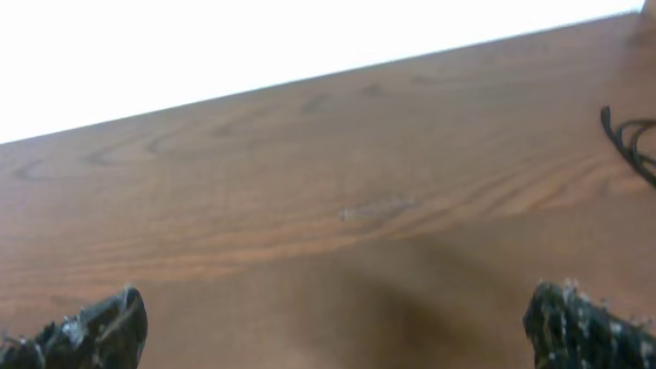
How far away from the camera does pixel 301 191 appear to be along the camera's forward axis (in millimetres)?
440

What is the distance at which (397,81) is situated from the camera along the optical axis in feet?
1.884

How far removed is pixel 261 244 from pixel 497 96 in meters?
0.364

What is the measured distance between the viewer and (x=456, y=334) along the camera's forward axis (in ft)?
0.979

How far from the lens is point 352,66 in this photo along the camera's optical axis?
618mm

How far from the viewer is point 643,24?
57.9 cm

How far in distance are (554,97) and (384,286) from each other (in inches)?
13.74

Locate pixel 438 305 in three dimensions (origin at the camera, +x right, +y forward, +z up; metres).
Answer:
(0.093, 0.317, -0.101)

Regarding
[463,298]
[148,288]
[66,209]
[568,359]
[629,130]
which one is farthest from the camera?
[66,209]

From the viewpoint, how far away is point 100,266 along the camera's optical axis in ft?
1.339

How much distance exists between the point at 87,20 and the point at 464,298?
592 mm

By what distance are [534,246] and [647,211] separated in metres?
0.114

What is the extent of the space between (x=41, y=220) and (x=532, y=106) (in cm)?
64.0

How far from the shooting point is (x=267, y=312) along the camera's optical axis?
0.338 meters

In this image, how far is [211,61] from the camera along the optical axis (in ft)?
1.916

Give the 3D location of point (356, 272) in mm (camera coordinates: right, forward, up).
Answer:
(27, 353, -82)

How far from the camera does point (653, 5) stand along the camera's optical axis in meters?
0.588

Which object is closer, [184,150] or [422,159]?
[422,159]

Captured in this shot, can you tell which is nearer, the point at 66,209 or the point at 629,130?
the point at 629,130

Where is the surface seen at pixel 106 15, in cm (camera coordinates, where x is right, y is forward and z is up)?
(-30.8, 52.5, 23.4)

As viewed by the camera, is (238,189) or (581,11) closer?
(238,189)

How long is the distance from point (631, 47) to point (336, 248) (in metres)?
0.527

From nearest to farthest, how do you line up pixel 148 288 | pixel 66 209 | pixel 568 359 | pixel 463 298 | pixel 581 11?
1. pixel 568 359
2. pixel 463 298
3. pixel 148 288
4. pixel 66 209
5. pixel 581 11
